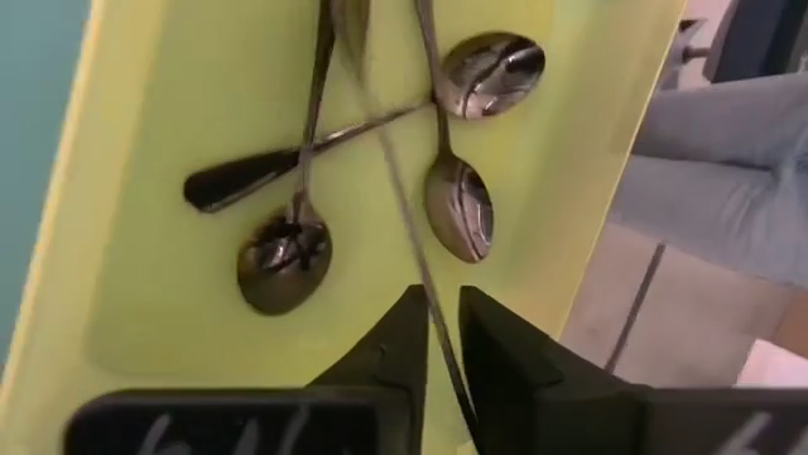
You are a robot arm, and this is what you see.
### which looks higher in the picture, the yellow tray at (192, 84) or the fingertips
the yellow tray at (192, 84)

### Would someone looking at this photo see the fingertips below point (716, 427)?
no

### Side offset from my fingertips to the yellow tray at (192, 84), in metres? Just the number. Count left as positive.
0.090

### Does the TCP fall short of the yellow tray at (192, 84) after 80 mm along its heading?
no

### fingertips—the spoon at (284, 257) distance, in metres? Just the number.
0.096

